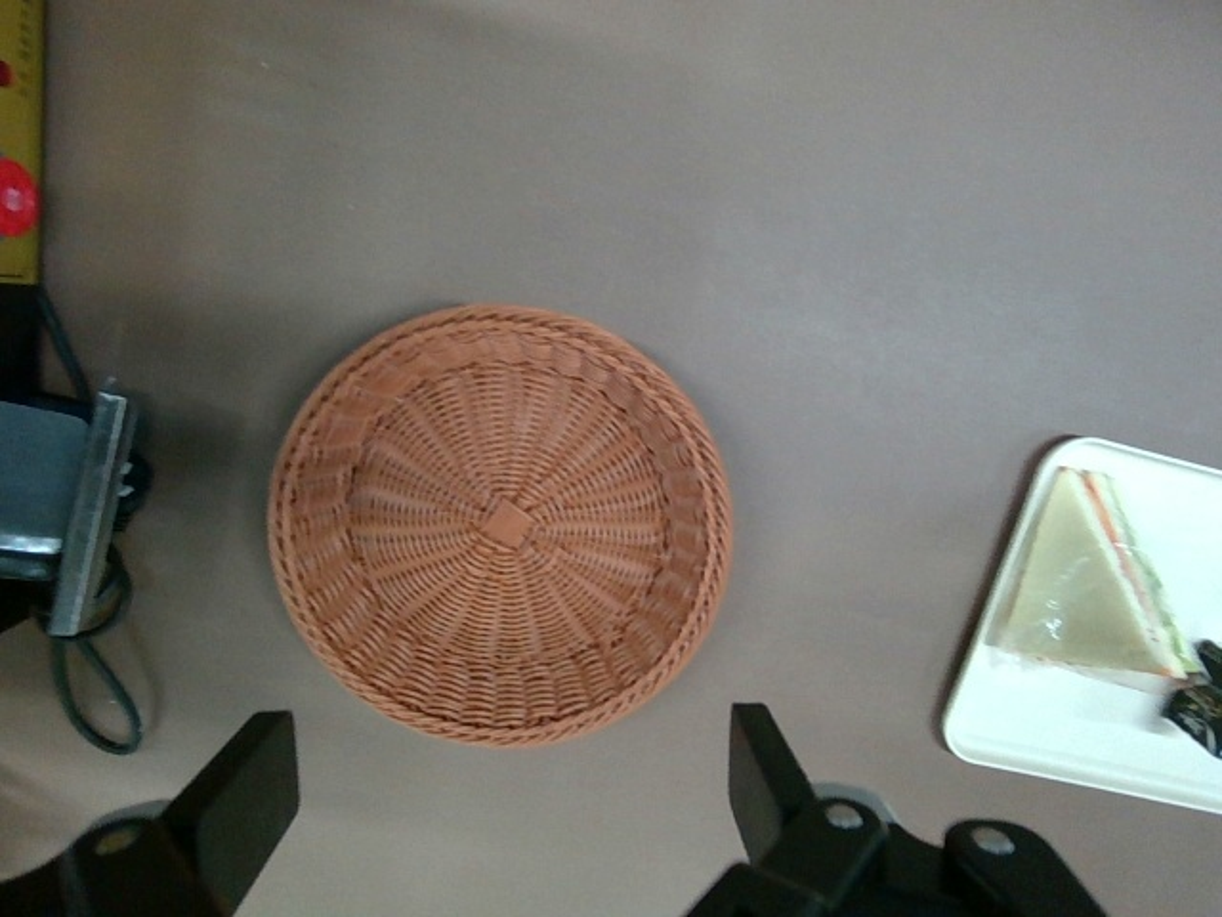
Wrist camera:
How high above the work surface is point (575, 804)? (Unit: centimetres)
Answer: 0.0 centimeters
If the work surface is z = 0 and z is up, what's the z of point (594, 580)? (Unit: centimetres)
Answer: 1.7 centimeters
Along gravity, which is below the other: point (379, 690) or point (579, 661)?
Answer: Point (579, 661)
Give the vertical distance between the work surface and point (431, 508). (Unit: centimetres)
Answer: 1.9 centimeters
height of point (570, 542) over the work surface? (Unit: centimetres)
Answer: 2.0 centimeters
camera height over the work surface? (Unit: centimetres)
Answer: 51.0 centimeters
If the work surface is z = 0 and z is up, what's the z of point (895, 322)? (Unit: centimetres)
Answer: 0.0 centimeters
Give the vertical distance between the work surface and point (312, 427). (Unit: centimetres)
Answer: 5.9 centimeters
